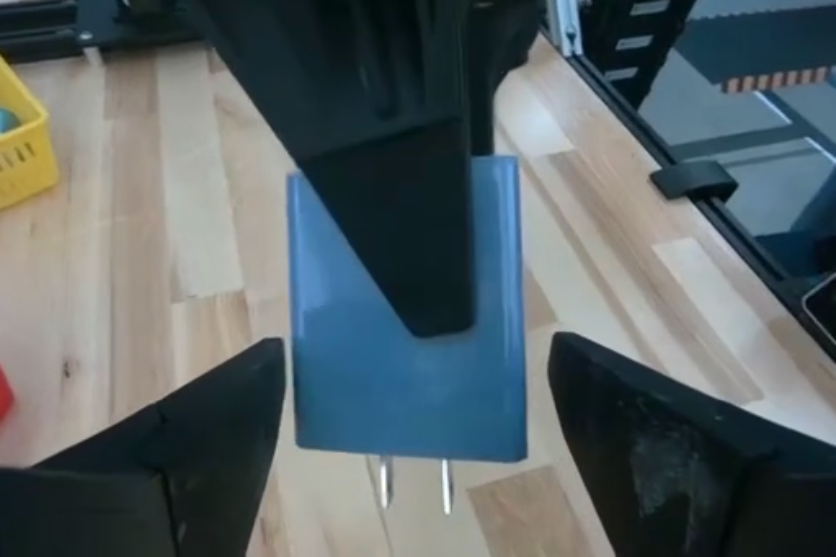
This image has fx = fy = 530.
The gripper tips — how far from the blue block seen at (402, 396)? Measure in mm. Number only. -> 13
